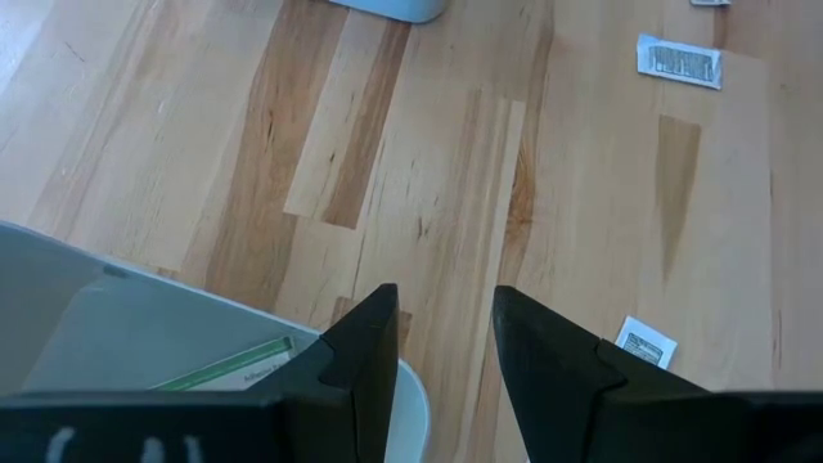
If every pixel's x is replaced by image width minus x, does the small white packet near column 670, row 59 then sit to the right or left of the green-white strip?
left
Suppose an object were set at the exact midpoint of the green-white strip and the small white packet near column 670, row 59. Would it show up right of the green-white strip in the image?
yes
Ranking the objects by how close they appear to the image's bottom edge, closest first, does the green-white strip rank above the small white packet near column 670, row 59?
yes
